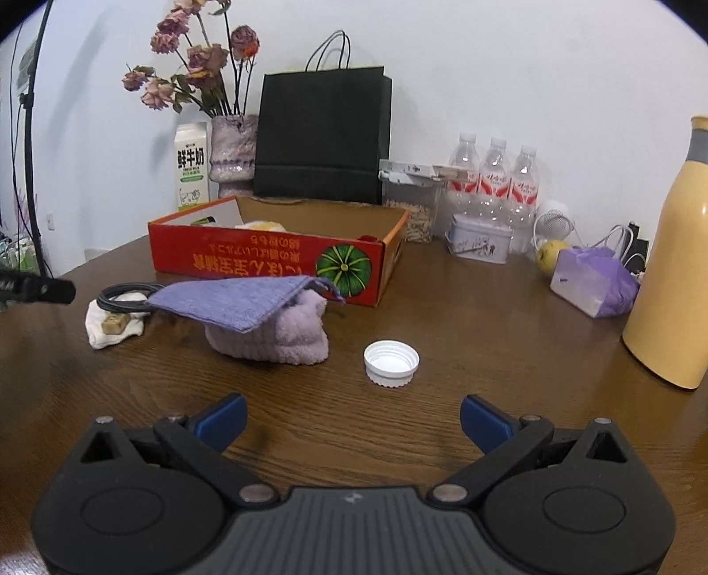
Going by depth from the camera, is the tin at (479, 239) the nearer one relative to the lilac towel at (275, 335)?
no
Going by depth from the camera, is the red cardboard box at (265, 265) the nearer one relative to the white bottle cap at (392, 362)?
no
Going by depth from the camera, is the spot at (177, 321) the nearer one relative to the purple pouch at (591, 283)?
yes
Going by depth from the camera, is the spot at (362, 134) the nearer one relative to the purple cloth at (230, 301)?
no
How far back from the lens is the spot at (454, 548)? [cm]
4.1
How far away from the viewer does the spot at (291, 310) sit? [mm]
231
